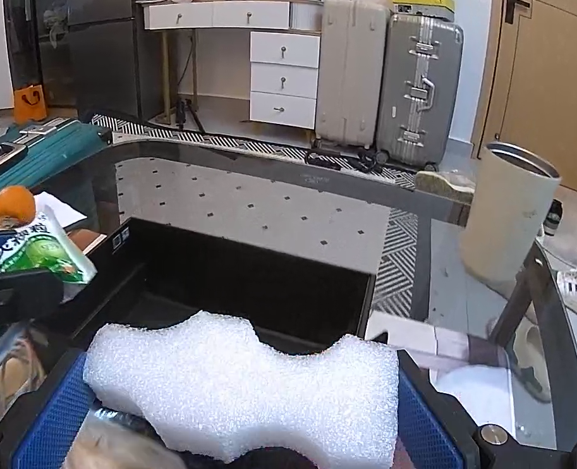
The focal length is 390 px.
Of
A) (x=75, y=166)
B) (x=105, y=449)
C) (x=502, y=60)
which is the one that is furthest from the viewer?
(x=502, y=60)

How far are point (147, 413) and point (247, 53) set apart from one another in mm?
2377

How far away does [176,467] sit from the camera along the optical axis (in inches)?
6.25

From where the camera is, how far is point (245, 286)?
262 mm

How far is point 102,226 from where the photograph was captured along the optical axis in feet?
1.278

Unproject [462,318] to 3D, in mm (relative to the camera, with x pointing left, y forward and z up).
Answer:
(-157, 316, -72)

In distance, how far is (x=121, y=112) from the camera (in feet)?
6.902

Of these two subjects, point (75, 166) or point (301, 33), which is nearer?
point (75, 166)

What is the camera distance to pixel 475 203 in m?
0.357

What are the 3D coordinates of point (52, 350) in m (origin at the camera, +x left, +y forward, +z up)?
(0.124, 0.172, -0.062)

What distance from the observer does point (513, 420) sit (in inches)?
8.79

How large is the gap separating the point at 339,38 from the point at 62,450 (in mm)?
1822

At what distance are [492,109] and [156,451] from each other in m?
2.321

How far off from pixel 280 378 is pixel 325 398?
0.013m

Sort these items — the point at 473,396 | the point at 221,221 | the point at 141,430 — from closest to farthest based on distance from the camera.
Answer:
the point at 141,430
the point at 473,396
the point at 221,221

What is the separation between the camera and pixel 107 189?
46.7 centimetres

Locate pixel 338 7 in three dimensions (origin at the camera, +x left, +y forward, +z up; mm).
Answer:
(-253, 1527, 1015)

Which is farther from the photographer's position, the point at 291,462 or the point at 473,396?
the point at 473,396

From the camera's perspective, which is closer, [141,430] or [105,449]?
[105,449]

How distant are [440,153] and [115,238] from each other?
172.9 cm

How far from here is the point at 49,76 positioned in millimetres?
2205

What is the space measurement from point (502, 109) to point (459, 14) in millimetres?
582

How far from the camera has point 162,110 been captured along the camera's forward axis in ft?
7.328
